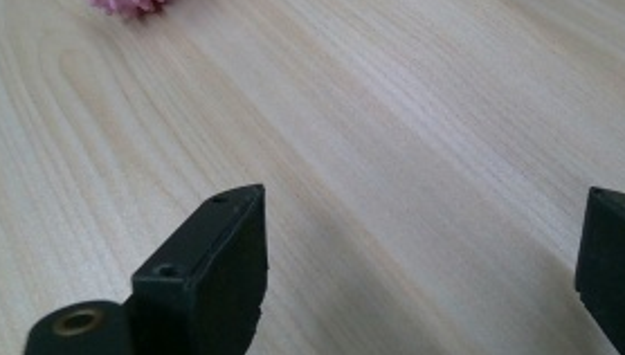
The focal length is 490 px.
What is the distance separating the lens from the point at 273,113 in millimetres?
147

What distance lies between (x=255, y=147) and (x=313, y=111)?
20mm

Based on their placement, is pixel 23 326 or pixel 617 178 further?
pixel 23 326

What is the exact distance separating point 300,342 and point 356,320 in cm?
1.4

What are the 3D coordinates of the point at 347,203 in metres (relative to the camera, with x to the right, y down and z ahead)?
(0.009, 0.007, 0.129)

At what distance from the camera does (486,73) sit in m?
0.14

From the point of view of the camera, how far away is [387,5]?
0.15m

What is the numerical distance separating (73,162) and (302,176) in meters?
0.07

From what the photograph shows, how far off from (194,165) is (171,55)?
0.04 metres

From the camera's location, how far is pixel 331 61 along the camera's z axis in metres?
0.15

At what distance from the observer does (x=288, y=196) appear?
0.13 m

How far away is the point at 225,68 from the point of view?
0.519ft

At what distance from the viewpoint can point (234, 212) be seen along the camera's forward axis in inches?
3.24

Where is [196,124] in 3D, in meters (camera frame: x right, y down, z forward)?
(-0.034, -0.016, 0.151)

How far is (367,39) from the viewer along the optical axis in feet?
0.49

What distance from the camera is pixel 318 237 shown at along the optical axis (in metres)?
0.13

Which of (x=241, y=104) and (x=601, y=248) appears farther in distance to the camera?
(x=241, y=104)

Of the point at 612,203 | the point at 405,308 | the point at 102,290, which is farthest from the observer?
the point at 102,290

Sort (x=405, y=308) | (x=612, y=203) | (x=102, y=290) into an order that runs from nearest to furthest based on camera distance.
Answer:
(x=612, y=203)
(x=405, y=308)
(x=102, y=290)

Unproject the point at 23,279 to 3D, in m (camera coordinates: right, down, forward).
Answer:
(-0.077, 0.028, 0.142)

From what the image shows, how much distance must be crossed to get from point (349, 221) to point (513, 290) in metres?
0.04

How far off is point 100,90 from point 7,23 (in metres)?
0.06

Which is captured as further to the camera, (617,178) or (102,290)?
(102,290)
